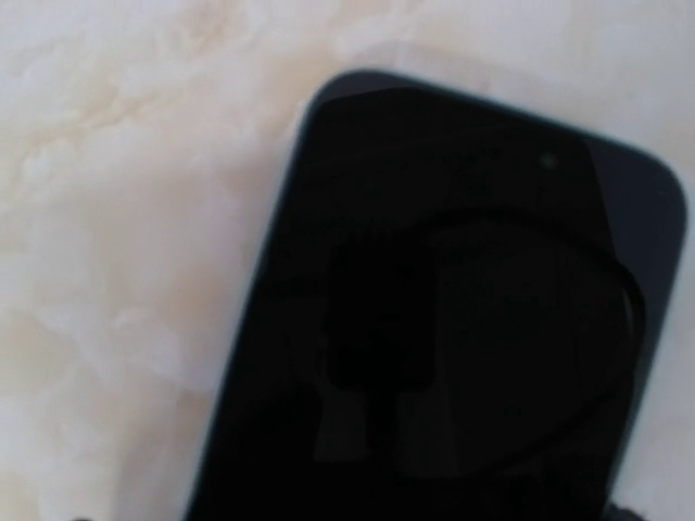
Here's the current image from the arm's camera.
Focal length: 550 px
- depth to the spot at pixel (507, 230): 9.9 cm
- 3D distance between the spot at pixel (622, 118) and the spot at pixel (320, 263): 6.6 cm
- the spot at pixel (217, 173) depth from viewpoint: 10.4 cm
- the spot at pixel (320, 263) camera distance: 10.1 cm
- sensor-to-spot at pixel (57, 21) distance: 10.9 cm
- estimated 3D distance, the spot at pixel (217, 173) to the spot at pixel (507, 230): 5.5 cm
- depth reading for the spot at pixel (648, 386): 9.7 cm
